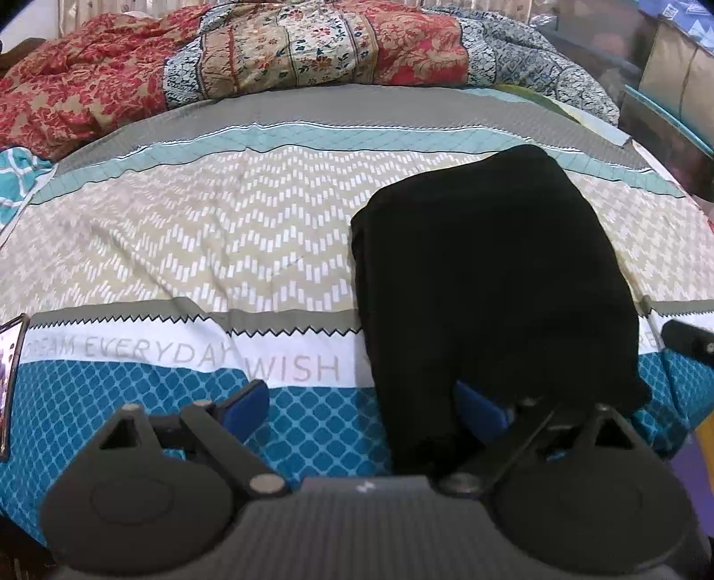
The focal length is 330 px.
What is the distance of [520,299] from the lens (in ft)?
0.552

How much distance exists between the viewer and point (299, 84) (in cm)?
54.1

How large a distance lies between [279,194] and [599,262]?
295mm

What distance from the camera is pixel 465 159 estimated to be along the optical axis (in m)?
0.400

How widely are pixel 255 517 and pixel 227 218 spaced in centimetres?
29.6

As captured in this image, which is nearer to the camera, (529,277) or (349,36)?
(529,277)

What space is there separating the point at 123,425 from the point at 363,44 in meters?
0.694

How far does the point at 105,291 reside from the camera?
22.8cm

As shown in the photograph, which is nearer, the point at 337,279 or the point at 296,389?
the point at 296,389

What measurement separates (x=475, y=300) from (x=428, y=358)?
4.4cm

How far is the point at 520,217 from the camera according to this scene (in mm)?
188

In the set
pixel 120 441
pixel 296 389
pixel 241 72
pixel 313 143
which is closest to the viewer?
pixel 120 441

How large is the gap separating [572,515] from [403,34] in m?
0.749

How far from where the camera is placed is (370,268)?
199 millimetres

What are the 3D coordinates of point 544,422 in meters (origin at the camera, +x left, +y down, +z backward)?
(-0.053, 0.034, -0.083)

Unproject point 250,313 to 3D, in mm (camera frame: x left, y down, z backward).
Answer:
(83, 6, -230)

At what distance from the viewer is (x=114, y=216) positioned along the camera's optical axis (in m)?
0.285

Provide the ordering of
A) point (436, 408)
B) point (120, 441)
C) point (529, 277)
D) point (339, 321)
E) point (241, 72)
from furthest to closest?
point (241, 72)
point (339, 321)
point (529, 277)
point (436, 408)
point (120, 441)

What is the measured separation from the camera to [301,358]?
0.696ft

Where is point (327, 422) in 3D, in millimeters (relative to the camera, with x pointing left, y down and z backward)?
(22, 69, -186)

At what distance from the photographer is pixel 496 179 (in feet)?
0.677

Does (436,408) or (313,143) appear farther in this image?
(313,143)

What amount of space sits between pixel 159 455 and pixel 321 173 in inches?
13.64
